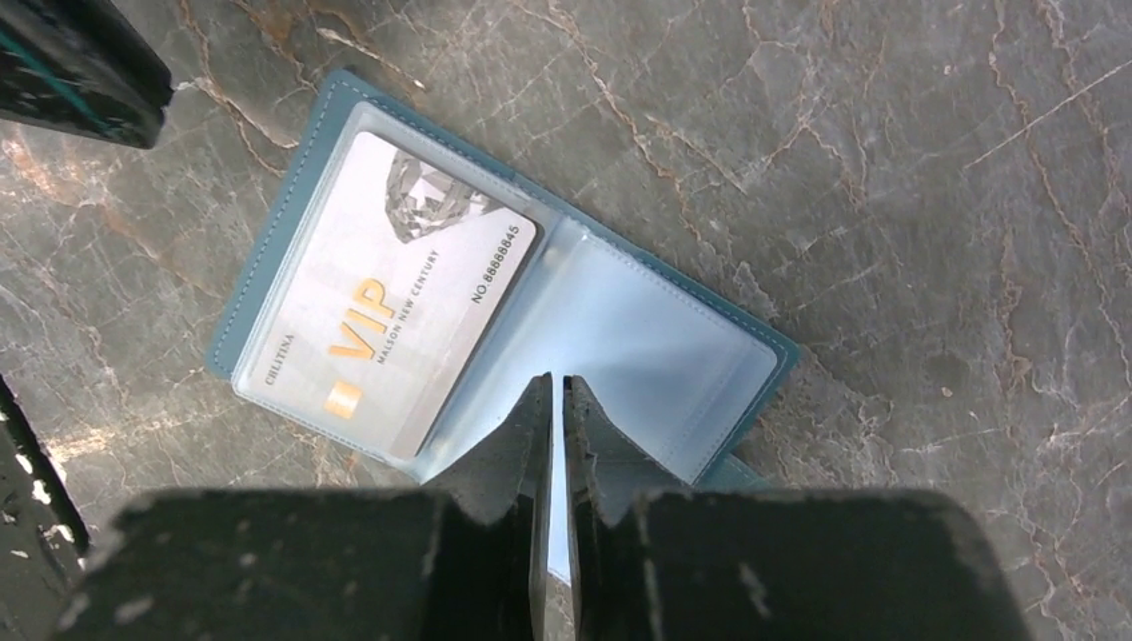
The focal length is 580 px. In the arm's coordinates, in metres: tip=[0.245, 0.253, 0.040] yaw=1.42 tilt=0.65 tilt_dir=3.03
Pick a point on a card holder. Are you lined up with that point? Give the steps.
Card holder: pixel (602, 317)
Spot straight below the gripper: (560, 359)
Gap right in the image ≈ 0.012 m
Gap up in the image ≈ 0.014 m
Image right, in the arm's axes = (cos(yaw), sin(yaw)) = (cos(1.42), sin(1.42)) = (0.150, 0.989)
Image up, in the arm's axes = (-sin(yaw), cos(yaw)) = (-0.989, 0.150)
Move = gap right * image right + gap up * image up = 0.012 * (0.150, 0.989) + 0.014 * (-0.989, 0.150) = (-0.012, 0.014) m
Target = tip + move = (0.245, 0.253) + (-0.012, 0.014) = (0.233, 0.267) m
Length of the move = sqrt((-0.012)^2 + 0.014^2) = 0.018 m
Lined up (within 0.02 m)? 0.018 < 0.02, so yes
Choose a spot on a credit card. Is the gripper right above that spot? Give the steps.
Credit card: pixel (410, 247)
Spot straight below the gripper: (560, 359)
Gap right in the image ≈ -0.041 m
Gap up in the image ≈ 0.033 m
Image right, in the arm's axes = (cos(yaw), sin(yaw)) = (cos(1.42), sin(1.42)) = (0.150, 0.989)
Image up, in the arm's axes = (-sin(yaw), cos(yaw)) = (-0.989, 0.150)
Move = gap right * image right + gap up * image up = -0.041 * (0.150, 0.989) + 0.033 * (-0.989, 0.150) = (-0.039, -0.036) m
Target = tip + move = (0.245, 0.253) + (-0.039, -0.036) = (0.206, 0.217) m
Length of the move = sqrt((-0.039)^2 + (-0.036)^2) = 0.053 m
Lined up (within 0.02 m)? 0.053 >= 0.02, so no
